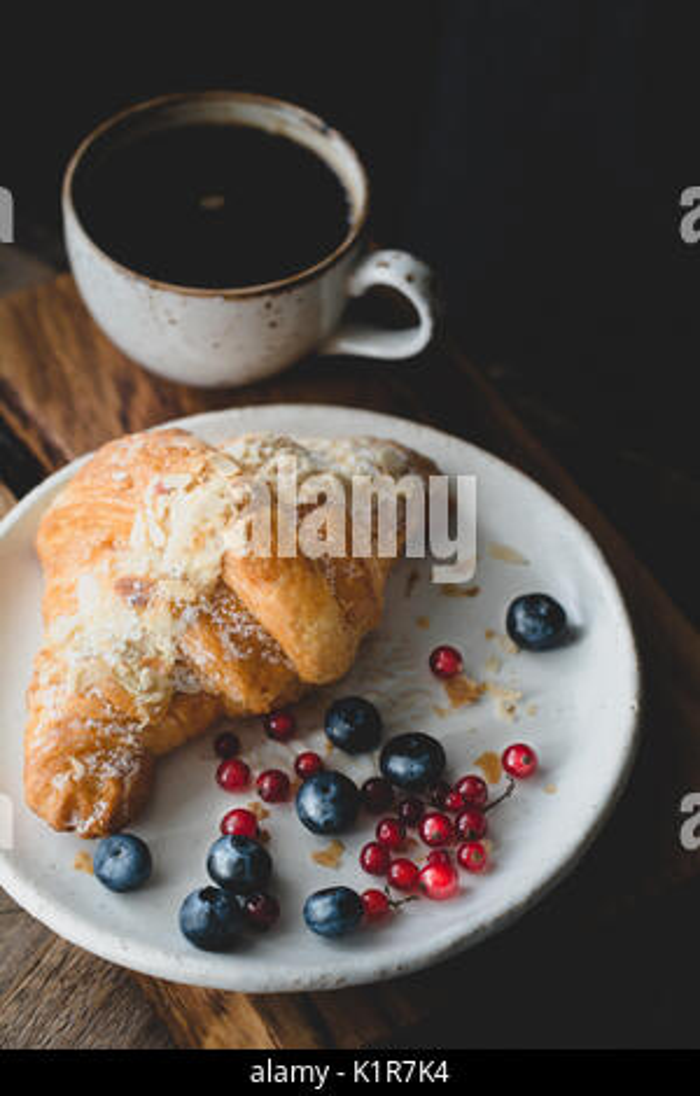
Query: How far would I have to move to get from the black coffee in cup at <211, 206> to the white ceramic cup at <246, 311> in a straight line?
Result: around 4.1 cm
Query: does the cup handle at <407, 287> exceed 20 cm in distance from the camera
(Y/N)
Result: Y
Query: How far is the almond croissant at <185, 612> to the spot at <141, 390>?
Result: around 11.7 cm
Query: The blueberry at <327, 803> from the cup handle at <407, 287>, distance?
Result: around 16.2 cm
Query: Can you tell if the blueberry at <327, 803> is more than 80 cm away from the camera? (Y/N)
Result: N
